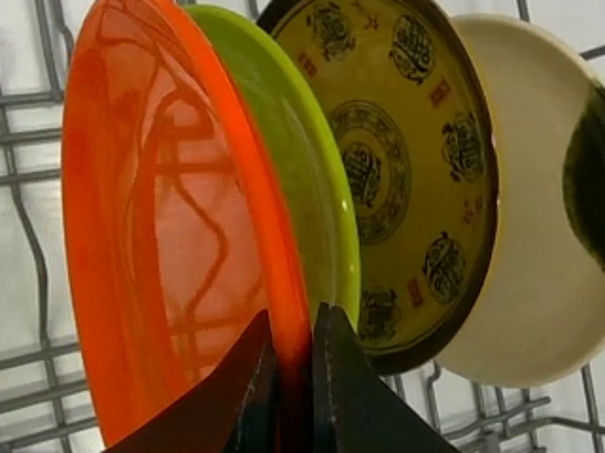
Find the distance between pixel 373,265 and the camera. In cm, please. 28.4 centimeters
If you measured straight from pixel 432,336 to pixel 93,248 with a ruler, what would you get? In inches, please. 4.5 inches
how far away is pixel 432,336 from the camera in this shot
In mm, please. 251 millimeters
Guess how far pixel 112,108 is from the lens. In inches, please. 8.0 inches
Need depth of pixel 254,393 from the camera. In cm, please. 10.1 centimeters
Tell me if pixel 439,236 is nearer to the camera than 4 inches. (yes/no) no
